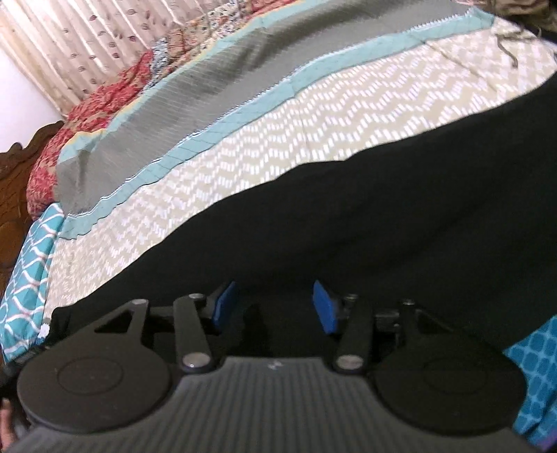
is the camera less than 800 mm away from pixel column 218, row 43
Yep.

I'd like to know the distance between the beige zigzag blanket at column 244, row 146 and pixel column 454, row 105. (in mm)
278 mm or so.

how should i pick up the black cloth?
pinch a raised fold or an edge and lift slowly so you don't grab the cover underneath.

What is the distance between the camera and pixel column 163, row 164? (in mm)
Depth: 484 mm.

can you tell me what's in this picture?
a black gripper with blue tips is over a dark cloth spread on a bed, with a zigzag-patterned cover, a red floral quilt and a curtain behind it.

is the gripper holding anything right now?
nothing clearly gripped, it's open over the black cloth

